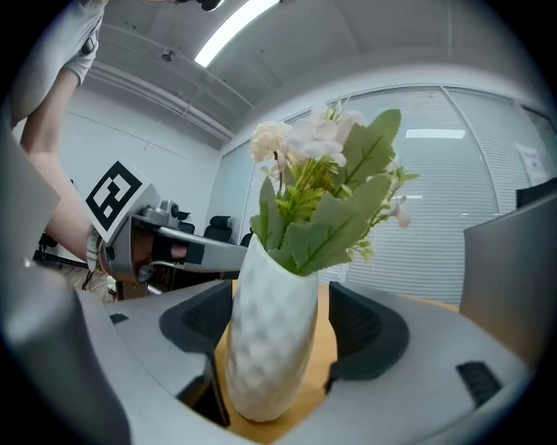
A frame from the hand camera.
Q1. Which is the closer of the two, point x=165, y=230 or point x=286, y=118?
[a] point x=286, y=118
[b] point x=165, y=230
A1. b

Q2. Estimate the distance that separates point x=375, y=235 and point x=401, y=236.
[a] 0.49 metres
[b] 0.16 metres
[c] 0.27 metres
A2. b

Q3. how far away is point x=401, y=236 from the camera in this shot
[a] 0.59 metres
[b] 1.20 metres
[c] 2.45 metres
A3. a

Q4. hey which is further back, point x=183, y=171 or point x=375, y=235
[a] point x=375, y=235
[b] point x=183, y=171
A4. b

